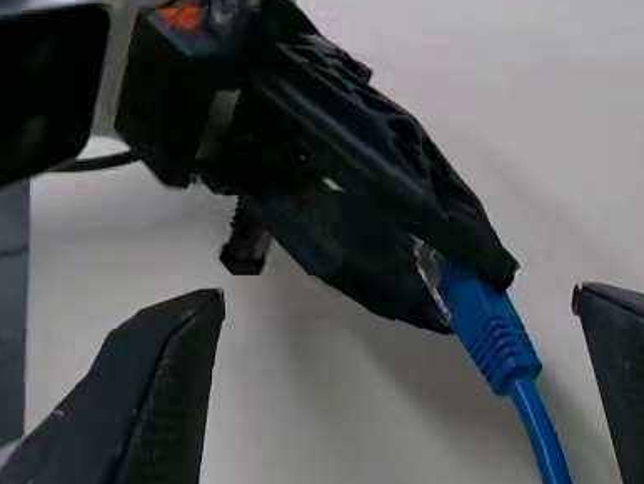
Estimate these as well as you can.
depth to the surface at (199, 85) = 14.9 cm
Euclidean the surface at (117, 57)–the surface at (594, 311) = 12.1 cm
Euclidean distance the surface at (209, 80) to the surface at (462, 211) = 6.4 cm
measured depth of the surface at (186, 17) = 15.4 cm
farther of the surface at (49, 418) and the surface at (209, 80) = the surface at (209, 80)
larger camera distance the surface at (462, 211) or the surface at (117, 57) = the surface at (117, 57)
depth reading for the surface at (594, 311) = 9.7 cm
